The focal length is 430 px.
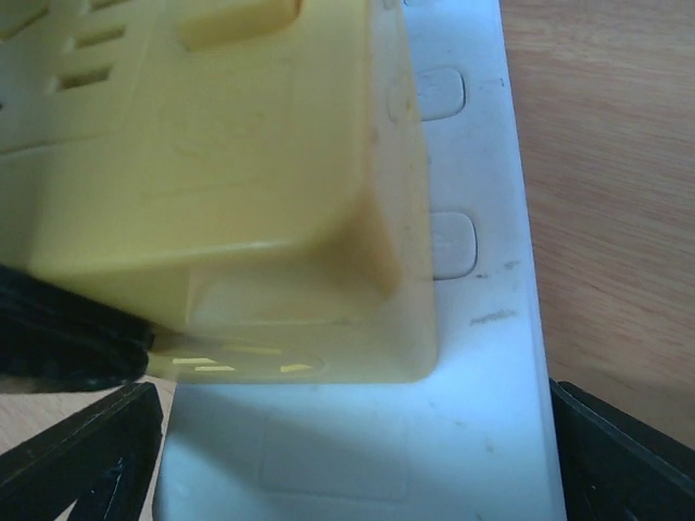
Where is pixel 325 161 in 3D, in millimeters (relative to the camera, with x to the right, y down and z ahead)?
(-2, -9, 40)

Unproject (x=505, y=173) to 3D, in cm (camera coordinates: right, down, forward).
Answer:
(3.6, -1.9, 9.6)

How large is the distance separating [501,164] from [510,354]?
4.3 cm

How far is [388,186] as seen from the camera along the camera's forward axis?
4.8cm

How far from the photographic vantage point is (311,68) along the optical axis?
0.04 meters

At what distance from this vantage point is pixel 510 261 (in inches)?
3.46

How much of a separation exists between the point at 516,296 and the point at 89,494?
9.0 cm

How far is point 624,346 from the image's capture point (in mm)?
99

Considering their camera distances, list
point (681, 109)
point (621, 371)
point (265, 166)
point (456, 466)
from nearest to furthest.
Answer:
1. point (265, 166)
2. point (456, 466)
3. point (621, 371)
4. point (681, 109)

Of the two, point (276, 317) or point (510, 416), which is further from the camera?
point (510, 416)

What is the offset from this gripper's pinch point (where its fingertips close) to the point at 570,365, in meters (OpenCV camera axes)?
(0.053, -0.008, 0.006)

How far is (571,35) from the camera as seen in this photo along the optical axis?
0.458 feet

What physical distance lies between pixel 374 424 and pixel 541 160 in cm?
9.1

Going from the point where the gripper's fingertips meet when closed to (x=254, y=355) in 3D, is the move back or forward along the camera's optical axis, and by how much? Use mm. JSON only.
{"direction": "back", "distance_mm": 25}

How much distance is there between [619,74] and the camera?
5.07 inches

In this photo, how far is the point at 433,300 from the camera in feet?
0.28

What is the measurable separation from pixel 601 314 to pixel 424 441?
58 millimetres

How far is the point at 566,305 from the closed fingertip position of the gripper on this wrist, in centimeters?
6.0

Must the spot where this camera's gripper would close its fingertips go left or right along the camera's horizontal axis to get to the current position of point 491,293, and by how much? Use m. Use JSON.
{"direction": "right", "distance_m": 0.029}

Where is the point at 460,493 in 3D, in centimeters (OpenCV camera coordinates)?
(2.1, 4.2, 7.5)

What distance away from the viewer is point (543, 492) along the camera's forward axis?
0.07 m

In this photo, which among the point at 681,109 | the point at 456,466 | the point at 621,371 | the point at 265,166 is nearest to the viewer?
the point at 265,166

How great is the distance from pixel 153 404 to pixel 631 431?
0.10 m

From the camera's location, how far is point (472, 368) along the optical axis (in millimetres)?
81

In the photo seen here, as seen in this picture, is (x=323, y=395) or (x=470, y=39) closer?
(x=323, y=395)

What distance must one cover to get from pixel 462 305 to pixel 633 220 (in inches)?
2.38

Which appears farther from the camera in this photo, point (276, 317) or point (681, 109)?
point (681, 109)
